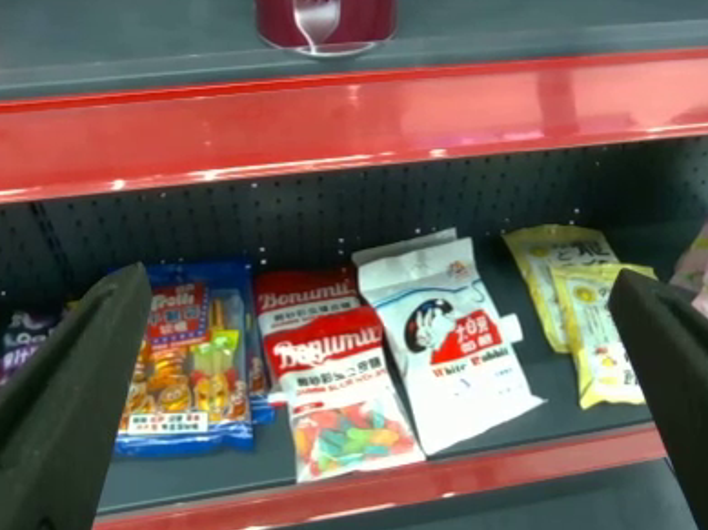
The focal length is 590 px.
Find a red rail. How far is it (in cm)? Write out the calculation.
Pixel: (304, 132)
Edge pixels: (335, 75), (343, 167)
Span in the image = √((343 - 335)² + (167 - 75)²) = 92 px
Physical span ≈ 3.9 cm
Distance = focal length × physical span / span in the image = 590 × 3.9 / 92 = 25.0 cm
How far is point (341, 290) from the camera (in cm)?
68.5
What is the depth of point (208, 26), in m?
0.28
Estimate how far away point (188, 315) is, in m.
0.65
